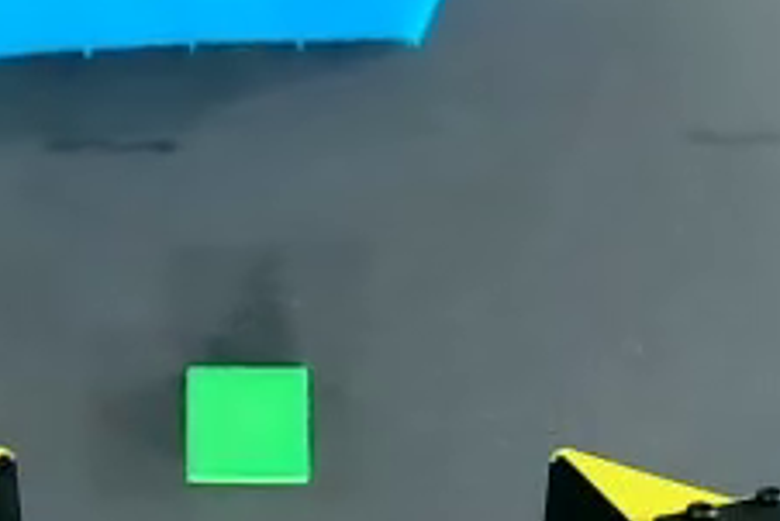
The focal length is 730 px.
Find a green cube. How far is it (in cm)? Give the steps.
Position in the image: (243, 412)
Edges: (188, 426), (308, 426)
Span in pixels = 308 - 188 = 120 px
Real span ≈ 2.9 cm
Distance = focal length * real span / span in pixels = 730 * 2.9 / 120 = 17.6 cm
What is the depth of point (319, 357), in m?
0.202
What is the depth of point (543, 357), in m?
0.205
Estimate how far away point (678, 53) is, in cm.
23.4
